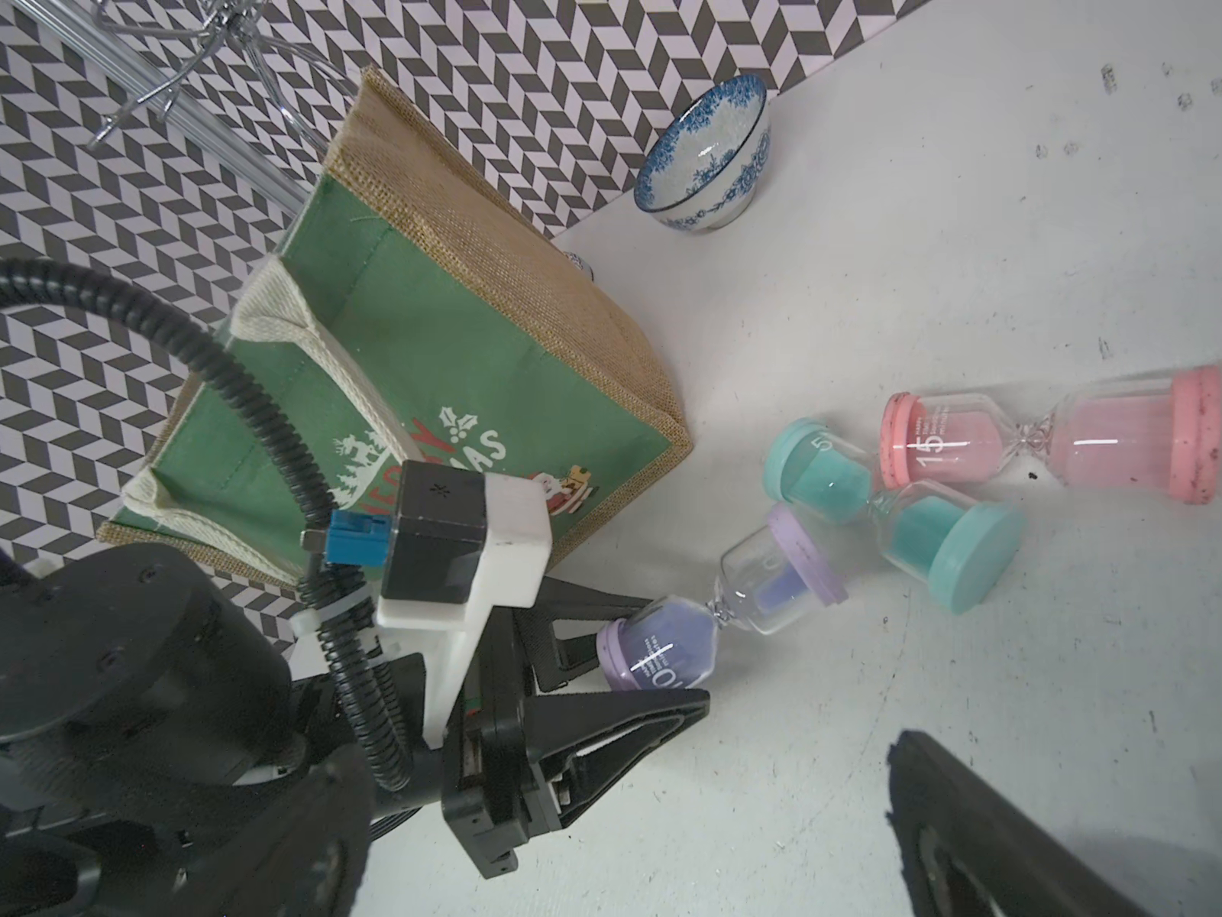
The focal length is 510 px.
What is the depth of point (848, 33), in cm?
41.7
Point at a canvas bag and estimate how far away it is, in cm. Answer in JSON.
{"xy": [517, 377], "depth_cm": 28.8}
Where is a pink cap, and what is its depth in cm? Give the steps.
Pixel: (1199, 383)
Edges: (1193, 503), (1198, 368)
Apparent span = sqrt((1198 - 1193)^2 + (503 - 368)^2) = 135 px
True span ≈ 4.3 cm
Distance from the camera = focal length * true span / apparent span = 510 * 4.3 / 135 = 16.2 cm
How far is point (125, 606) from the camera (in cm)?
14.0
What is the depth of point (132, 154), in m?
0.612
